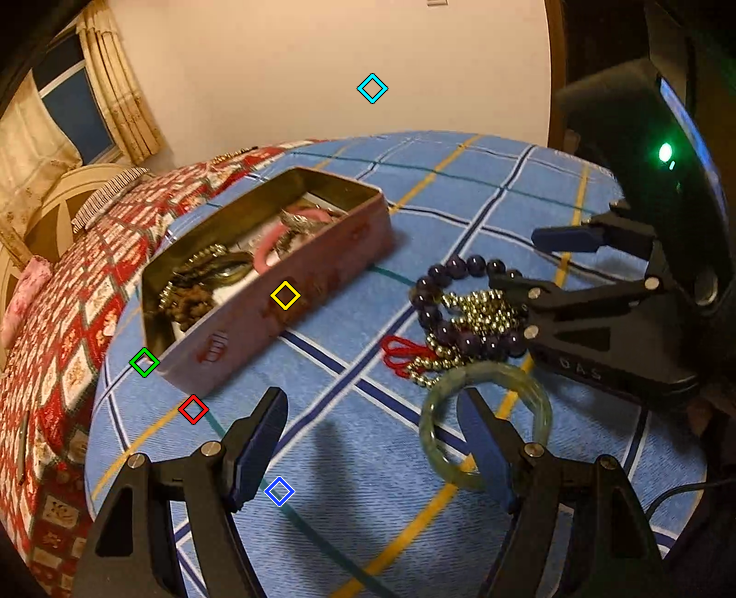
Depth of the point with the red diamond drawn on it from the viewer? 157 mm.
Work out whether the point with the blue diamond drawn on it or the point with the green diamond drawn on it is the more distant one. The point with the green diamond drawn on it.
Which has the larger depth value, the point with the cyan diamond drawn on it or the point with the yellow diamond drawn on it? The point with the cyan diamond drawn on it.
